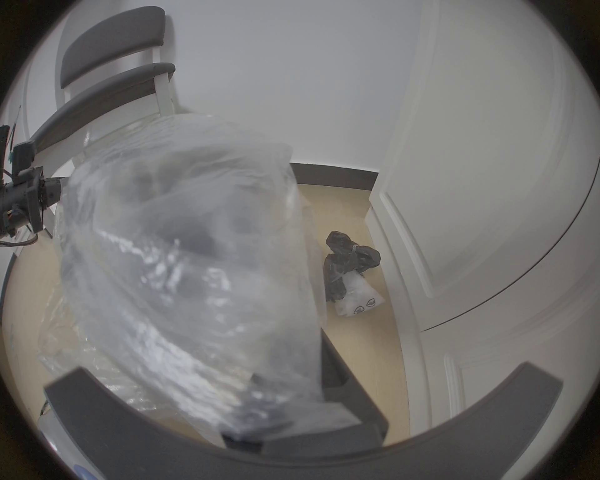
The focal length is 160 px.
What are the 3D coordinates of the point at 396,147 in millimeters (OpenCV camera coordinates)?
(229, -222, 315)

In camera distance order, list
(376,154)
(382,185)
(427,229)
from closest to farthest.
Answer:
(427,229) < (382,185) < (376,154)

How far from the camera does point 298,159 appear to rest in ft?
1.935

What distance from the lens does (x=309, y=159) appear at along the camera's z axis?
1.934ft

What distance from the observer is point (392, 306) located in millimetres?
345

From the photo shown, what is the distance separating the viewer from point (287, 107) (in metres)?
0.443

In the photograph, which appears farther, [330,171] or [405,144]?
[330,171]

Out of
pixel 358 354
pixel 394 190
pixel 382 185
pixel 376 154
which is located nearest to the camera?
pixel 358 354

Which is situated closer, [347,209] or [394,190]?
[394,190]

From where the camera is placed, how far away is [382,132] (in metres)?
0.489

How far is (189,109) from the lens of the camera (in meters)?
0.409

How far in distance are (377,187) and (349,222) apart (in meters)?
0.148

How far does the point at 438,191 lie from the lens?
210 mm

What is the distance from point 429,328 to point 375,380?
0.148 meters

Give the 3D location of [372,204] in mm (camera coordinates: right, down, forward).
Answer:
(219, -110, 458)

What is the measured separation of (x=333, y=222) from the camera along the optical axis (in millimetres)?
522

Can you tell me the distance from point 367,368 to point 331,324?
0.117 meters

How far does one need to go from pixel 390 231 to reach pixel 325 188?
0.375 m

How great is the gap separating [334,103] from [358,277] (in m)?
0.542

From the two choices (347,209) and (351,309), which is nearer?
(351,309)

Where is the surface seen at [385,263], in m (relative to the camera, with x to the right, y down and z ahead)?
(0.224, 0.062, 0.395)

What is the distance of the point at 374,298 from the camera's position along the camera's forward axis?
31.1 cm

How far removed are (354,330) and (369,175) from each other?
0.594 metres
